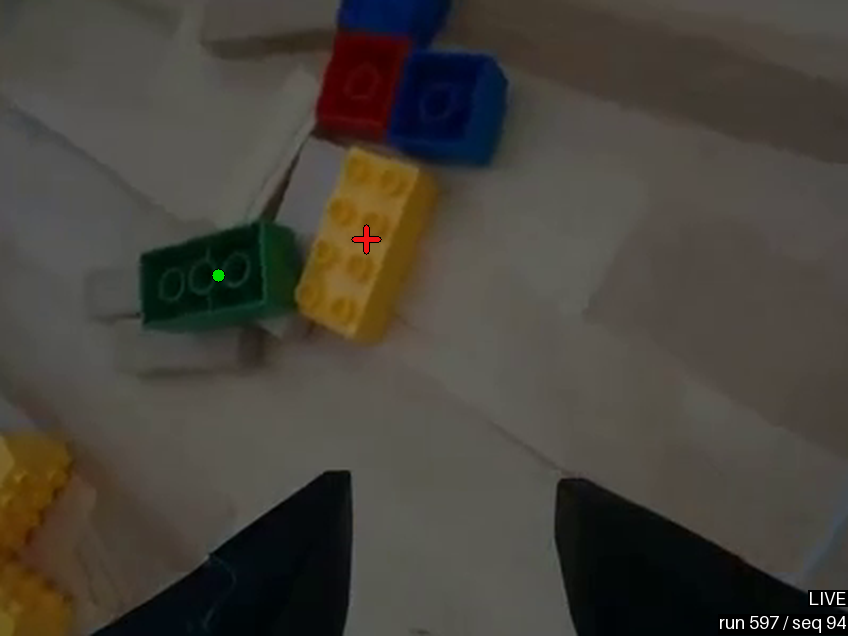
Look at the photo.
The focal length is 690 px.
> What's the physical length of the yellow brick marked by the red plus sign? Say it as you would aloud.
sixty-six millimetres
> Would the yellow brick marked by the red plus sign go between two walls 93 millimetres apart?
yes
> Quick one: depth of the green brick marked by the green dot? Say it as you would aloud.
two hundred sixty-one millimetres
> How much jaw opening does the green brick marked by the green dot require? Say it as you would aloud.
thirty-five millimetres
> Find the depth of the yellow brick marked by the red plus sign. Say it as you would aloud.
two hundred forty-eight millimetres
